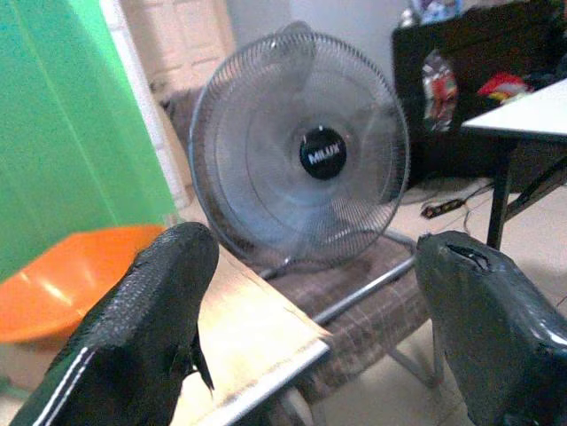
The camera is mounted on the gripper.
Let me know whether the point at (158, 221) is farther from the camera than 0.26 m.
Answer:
yep
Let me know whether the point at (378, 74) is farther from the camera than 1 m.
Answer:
nope
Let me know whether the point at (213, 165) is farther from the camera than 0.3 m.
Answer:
yep
